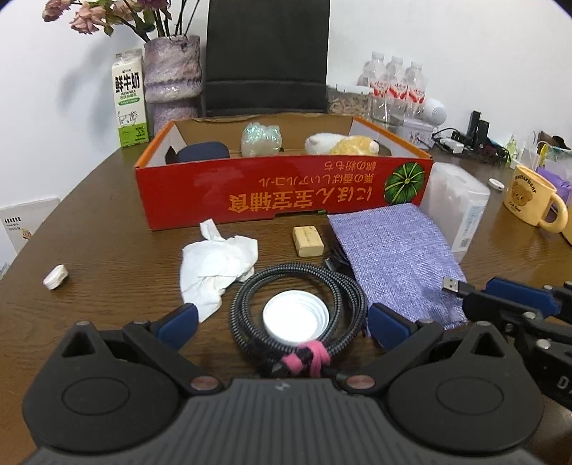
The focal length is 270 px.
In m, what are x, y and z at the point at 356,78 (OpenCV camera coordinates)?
(0.191, -0.423, 0.593)

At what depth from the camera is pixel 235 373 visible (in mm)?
145

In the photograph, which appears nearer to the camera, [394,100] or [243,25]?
[243,25]

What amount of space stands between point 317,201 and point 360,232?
0.228 ft

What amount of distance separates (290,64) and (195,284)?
49.3cm

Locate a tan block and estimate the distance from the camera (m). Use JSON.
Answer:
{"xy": [308, 241], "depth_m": 0.232}

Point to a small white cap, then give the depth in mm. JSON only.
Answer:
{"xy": [55, 277], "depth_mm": 176}

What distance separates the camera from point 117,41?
0.439 metres

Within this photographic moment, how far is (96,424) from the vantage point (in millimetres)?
35

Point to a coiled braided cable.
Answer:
(354, 298)

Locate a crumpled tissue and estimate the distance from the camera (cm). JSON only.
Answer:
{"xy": [214, 264], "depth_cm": 19.0}

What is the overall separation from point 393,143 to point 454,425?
1.243ft

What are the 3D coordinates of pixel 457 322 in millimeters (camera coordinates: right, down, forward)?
(129, 61, 161)

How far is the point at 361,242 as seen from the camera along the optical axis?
215mm

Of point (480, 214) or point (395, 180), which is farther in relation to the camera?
point (395, 180)

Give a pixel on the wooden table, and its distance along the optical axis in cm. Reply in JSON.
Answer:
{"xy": [107, 232], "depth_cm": 25.3}

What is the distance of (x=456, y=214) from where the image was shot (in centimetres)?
20.0

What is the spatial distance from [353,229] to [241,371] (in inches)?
5.89

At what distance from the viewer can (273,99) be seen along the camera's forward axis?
0.512 m

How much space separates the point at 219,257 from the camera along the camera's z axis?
194 mm

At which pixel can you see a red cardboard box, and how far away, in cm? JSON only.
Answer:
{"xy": [286, 196], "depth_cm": 26.4}

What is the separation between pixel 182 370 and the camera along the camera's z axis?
6.5 centimetres

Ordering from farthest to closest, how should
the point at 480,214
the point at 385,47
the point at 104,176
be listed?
the point at 385,47
the point at 104,176
the point at 480,214
